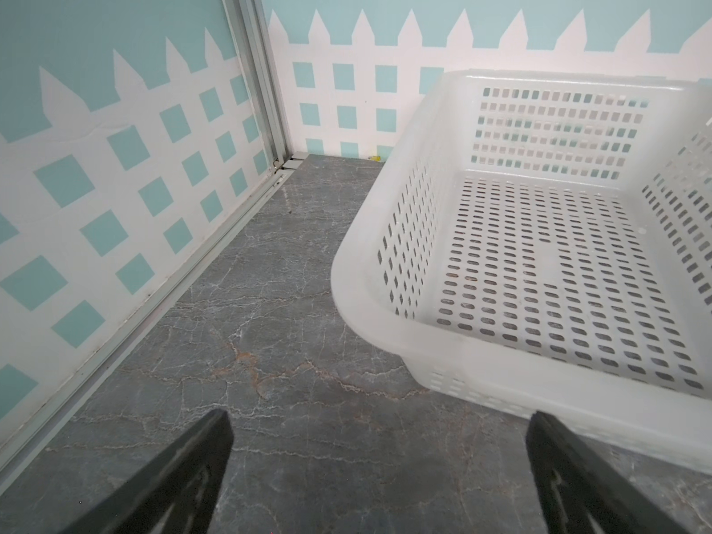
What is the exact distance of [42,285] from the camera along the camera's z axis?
10.08 inches

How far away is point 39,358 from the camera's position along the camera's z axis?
0.26 metres

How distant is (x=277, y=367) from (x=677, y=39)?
1.572 ft

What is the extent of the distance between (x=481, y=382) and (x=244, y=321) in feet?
0.66

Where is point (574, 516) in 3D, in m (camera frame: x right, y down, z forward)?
(0.054, 0.057, 0.071)

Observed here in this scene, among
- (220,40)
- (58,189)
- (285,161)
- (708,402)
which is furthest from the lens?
(285,161)

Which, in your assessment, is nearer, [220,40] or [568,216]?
[568,216]

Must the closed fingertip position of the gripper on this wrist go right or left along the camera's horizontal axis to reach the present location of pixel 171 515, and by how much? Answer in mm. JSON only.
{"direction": "left", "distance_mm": 54}

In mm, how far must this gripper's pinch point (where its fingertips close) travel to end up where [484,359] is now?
42

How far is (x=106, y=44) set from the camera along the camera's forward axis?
0.871 feet

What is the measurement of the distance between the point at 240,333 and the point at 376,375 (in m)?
0.11

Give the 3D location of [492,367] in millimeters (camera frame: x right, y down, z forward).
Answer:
(46, 31, 97)

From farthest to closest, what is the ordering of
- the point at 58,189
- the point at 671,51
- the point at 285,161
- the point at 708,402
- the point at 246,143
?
the point at 285,161, the point at 246,143, the point at 671,51, the point at 58,189, the point at 708,402

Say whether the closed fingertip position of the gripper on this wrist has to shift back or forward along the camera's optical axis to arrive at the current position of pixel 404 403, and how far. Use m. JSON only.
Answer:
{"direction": "forward", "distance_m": 0.099}

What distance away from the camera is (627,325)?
8.10 inches

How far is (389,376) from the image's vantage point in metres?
0.21

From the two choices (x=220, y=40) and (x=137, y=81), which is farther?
(x=220, y=40)

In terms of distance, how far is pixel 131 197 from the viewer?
0.31 m

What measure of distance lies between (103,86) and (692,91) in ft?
1.76

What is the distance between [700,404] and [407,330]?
0.09 metres

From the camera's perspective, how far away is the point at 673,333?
0.20 metres

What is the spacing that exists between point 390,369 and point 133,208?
0.947ft

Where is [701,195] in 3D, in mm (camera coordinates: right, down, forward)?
(286, -55, 223)

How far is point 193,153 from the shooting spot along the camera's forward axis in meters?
0.36

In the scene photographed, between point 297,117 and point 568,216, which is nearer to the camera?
point 568,216

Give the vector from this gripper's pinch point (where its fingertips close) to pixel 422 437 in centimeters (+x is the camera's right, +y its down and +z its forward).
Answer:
(3.4, 4.7, 8.4)

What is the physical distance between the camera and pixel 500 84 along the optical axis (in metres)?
0.31
